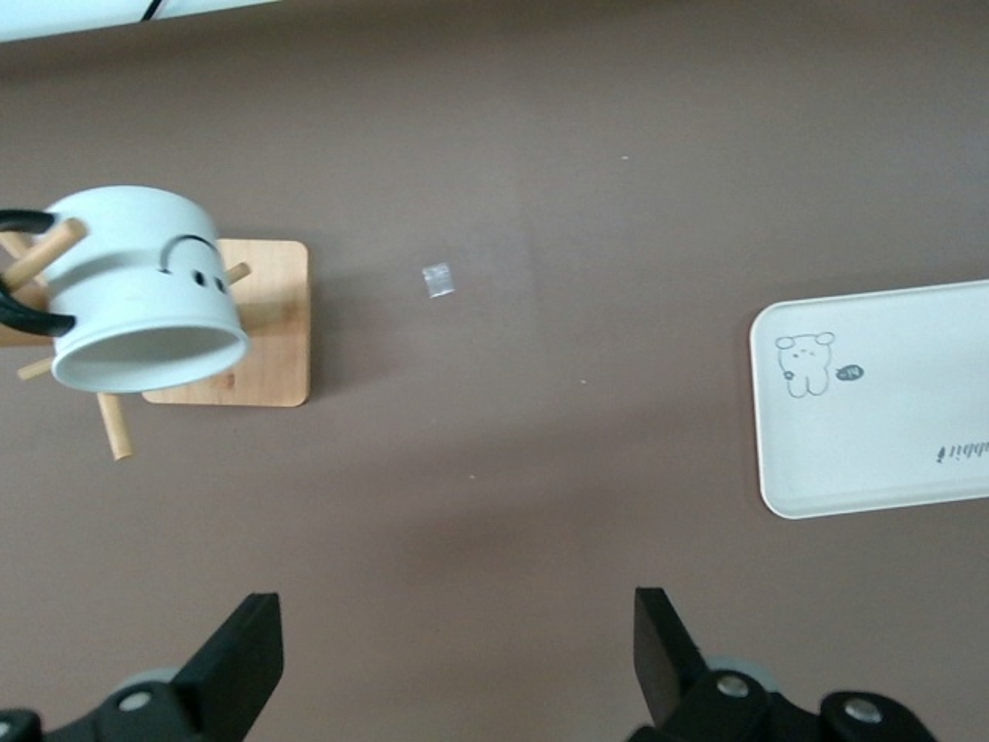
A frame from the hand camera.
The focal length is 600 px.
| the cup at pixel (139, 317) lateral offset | Left: 6 in |
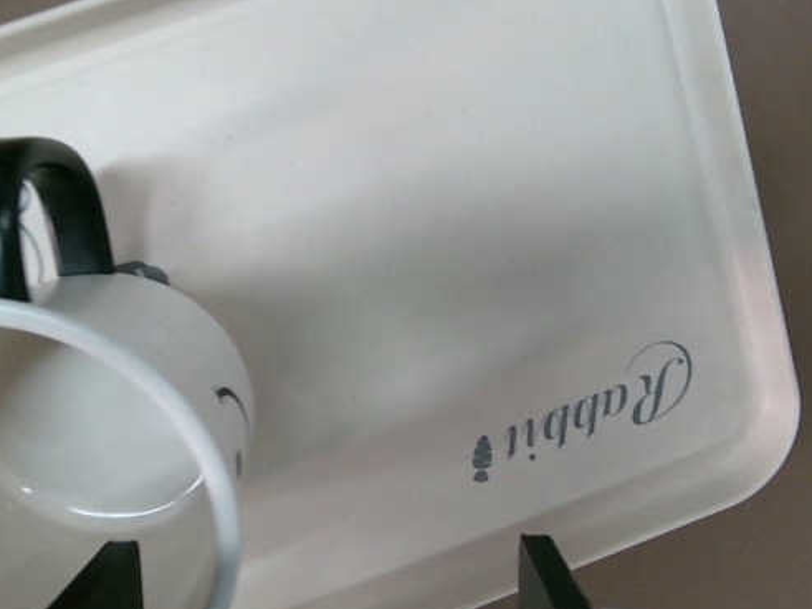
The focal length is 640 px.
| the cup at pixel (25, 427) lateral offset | Left: 4 in |
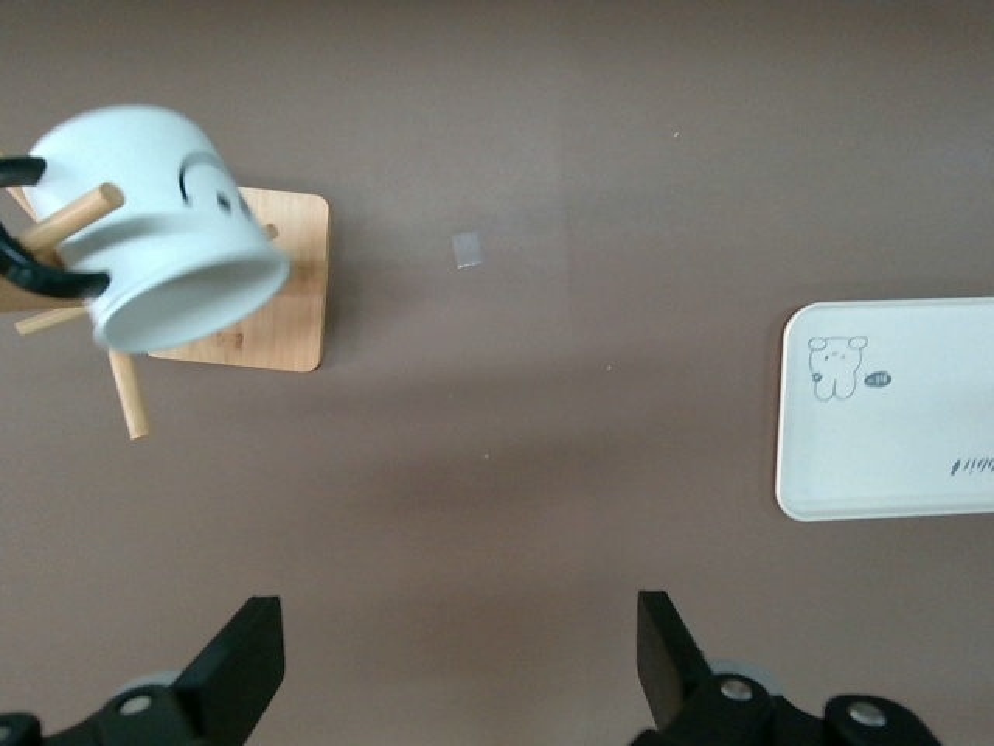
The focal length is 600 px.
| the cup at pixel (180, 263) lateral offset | Left: 5 in |
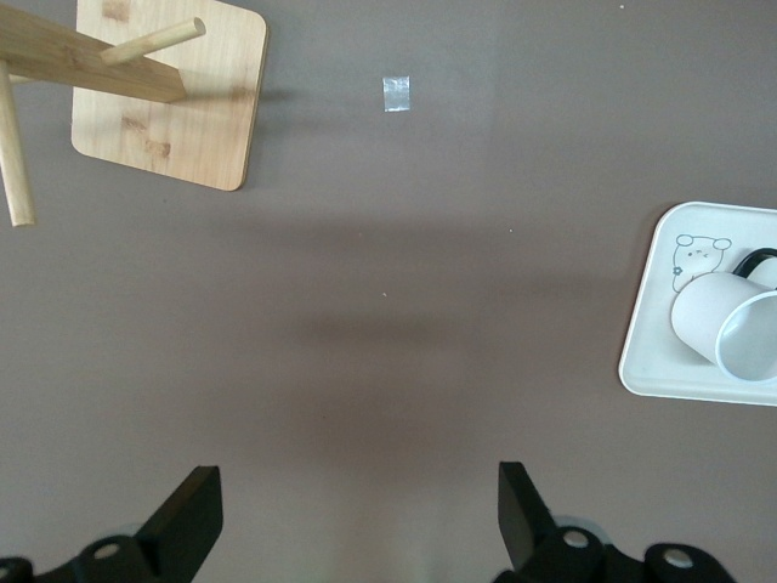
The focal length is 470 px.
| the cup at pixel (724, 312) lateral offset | Right: 13 in |
